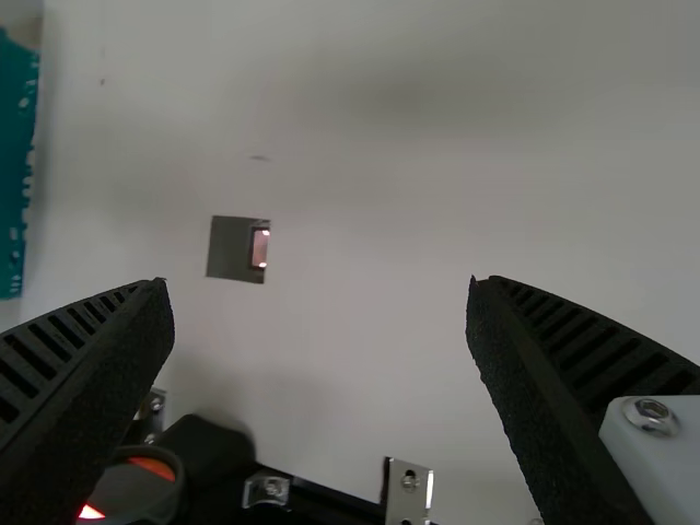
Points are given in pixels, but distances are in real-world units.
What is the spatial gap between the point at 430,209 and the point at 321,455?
22.2cm

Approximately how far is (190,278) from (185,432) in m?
0.145

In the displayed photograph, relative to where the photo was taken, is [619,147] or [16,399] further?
[619,147]

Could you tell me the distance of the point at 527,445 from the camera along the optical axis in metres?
0.079

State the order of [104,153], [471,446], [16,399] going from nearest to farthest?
1. [16,399]
2. [471,446]
3. [104,153]

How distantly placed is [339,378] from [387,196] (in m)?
0.154

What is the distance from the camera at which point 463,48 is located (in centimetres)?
32.3

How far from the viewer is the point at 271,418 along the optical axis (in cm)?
38.1

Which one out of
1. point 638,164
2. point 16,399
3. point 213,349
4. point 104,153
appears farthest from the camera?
point 104,153

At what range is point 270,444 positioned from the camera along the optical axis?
381mm

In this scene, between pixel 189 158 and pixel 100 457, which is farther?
pixel 189 158

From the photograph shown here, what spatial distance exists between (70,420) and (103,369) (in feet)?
0.039

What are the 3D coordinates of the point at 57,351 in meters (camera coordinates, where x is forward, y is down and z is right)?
(0.081, 0.017, -0.056)

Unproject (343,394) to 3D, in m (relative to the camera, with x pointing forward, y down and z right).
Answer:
(0.352, 0.109, -0.006)

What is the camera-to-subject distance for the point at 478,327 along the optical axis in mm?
108

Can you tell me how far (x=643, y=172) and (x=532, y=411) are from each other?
26.5 centimetres

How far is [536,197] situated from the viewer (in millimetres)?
298

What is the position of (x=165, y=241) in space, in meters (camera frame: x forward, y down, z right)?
(0.446, -0.022, -0.193)

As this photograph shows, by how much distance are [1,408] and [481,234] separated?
0.291 meters

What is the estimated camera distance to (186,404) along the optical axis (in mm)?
427

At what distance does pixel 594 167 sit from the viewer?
0.284 meters

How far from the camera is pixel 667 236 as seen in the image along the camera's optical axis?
0.266m

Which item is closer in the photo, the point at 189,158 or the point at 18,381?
the point at 18,381
